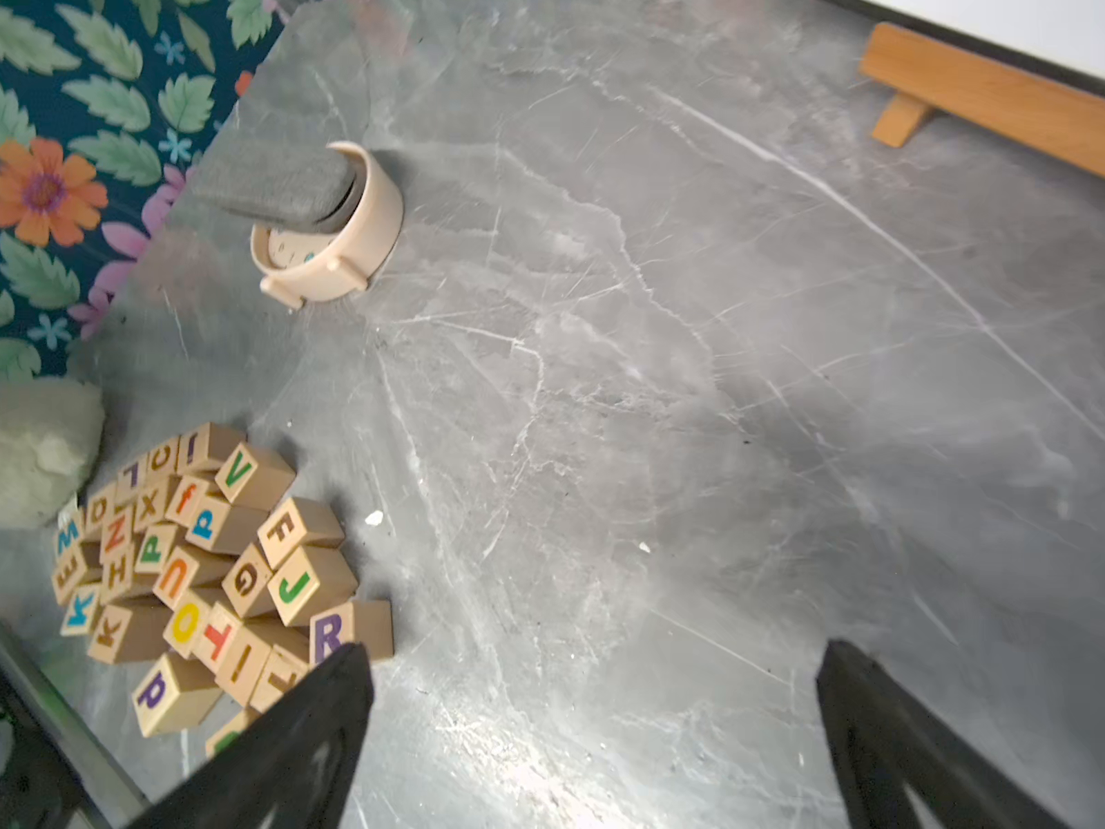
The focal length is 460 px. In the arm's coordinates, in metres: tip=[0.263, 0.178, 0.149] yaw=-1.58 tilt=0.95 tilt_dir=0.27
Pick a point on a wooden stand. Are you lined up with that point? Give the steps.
Wooden stand: pixel (981, 96)
Spot straight below the gripper: (688, 651)
Gap right in the image ≈ 0.153 m
Gap up in the image ≈ 0.208 m
Image right, in the arm's axes = (cos(yaw), sin(yaw)) = (cos(-1.58), sin(-1.58)) = (-0.009, -1.000)
Image up, in the arm's axes = (-sin(yaw), cos(yaw)) = (1.000, -0.009)
Move = gap right · image right + gap up · image up = 0.153 · (-0.009, -1.000) + 0.208 · (1.000, -0.009) = (0.207, -0.155) m
New position = tip + move = (0.263, 0.178) + (0.207, -0.155) = (0.470, 0.023) m
Distance to move = √(0.207² + (-0.155)²) = 0.259 m
Lined up (within 0.02 m)? 0.259 ≥ 0.02, so no
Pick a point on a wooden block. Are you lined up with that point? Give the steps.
Wooden block: pixel (175, 695)
Spot straight below the gripper: (688, 651)
Gap right in the image ≈ -0.290 m
Gap up in the image ≈ -0.027 m
Image right, in the arm's axes = (cos(yaw), sin(yaw)) = (cos(-1.58), sin(-1.58)) = (-0.009, -1.000)
Image up, in the arm's axes = (-sin(yaw), cos(yaw)) = (1.000, -0.009)
Move = gap right · image right + gap up · image up = -0.290 · (-0.009, -1.000) + (-0.027) · (1.000, -0.009) = (-0.024, 0.290) m
New position = tip + move = (0.263, 0.178) + (-0.024, 0.290) = (0.239, 0.468) m
Distance to move = √((-0.024)² + 0.290²) = 0.291 m
Lined up (within 0.02 m)? 0.291 ≥ 0.02, so no
